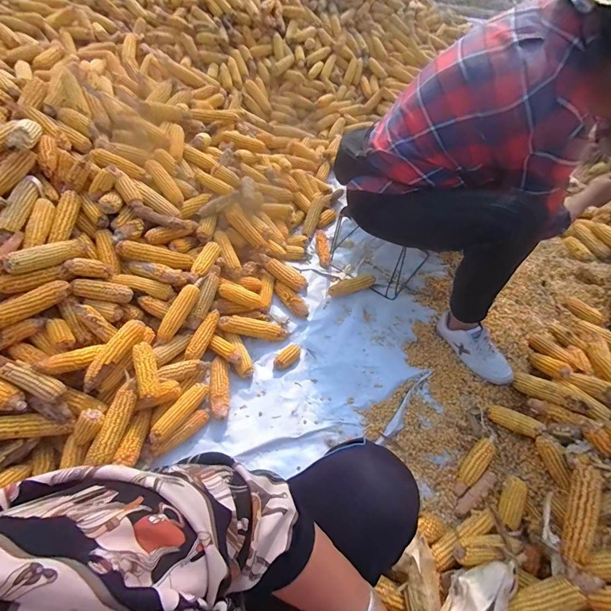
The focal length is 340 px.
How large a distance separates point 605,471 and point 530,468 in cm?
14.6

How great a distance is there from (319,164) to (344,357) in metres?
1.037

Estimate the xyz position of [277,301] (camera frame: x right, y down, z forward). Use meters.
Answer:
(-0.093, -0.014, 1.147)

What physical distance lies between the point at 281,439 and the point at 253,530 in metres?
0.630

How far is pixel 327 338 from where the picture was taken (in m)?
1.091

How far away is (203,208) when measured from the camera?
3.686ft

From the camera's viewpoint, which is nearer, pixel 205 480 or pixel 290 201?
pixel 205 480

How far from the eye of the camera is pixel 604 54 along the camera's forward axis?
25.53 inches

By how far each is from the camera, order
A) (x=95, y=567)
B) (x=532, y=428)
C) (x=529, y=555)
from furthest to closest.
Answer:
(x=532, y=428) > (x=529, y=555) > (x=95, y=567)

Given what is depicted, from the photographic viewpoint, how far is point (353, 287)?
121.1 cm

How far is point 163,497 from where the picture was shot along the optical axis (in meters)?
0.237

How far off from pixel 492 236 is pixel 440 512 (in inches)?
26.24

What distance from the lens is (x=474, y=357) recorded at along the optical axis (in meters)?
0.977

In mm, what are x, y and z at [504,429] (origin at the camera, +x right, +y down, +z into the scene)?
(524, 326, 897)

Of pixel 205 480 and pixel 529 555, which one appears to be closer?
pixel 205 480

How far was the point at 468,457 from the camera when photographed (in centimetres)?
87.4

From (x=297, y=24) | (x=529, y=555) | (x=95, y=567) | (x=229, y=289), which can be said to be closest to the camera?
(x=95, y=567)

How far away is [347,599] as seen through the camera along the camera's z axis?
14.38 inches

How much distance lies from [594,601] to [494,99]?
0.975 meters

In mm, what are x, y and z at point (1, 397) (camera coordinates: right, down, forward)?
(-642, 194, 720)

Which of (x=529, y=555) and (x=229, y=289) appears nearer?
(x=529, y=555)

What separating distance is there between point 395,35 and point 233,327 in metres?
2.353

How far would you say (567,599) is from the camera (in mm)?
628
